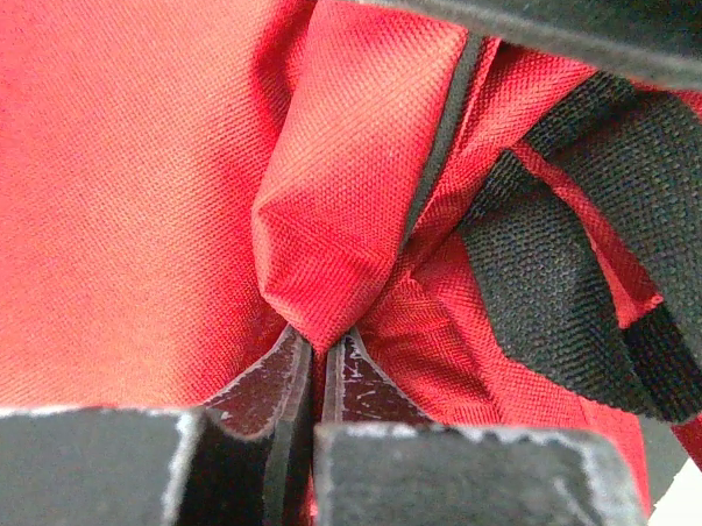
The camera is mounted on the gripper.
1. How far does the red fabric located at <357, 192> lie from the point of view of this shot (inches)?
approximately 4.3 in
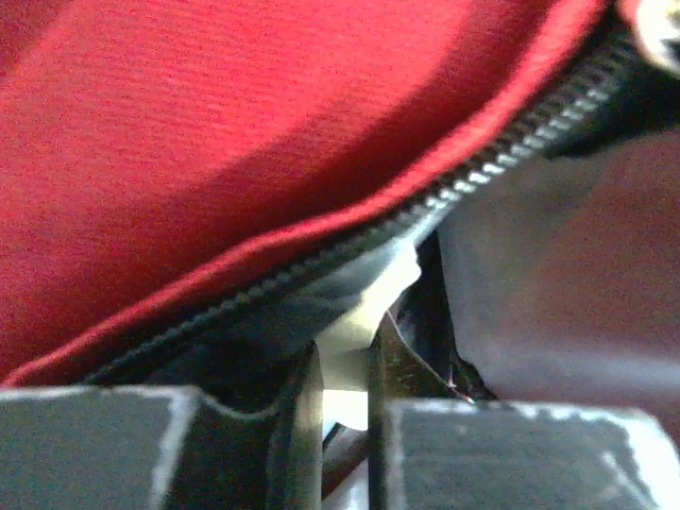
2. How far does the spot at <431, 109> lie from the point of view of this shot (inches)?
approximately 2.5 in
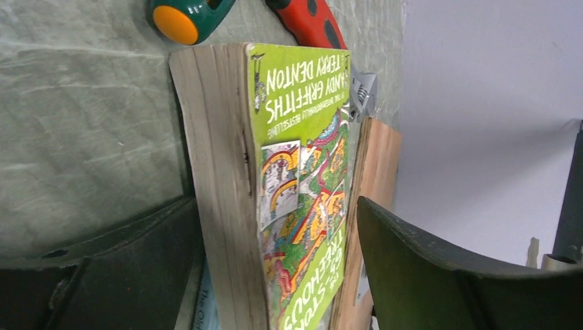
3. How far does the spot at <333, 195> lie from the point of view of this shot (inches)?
approximately 8.5 in
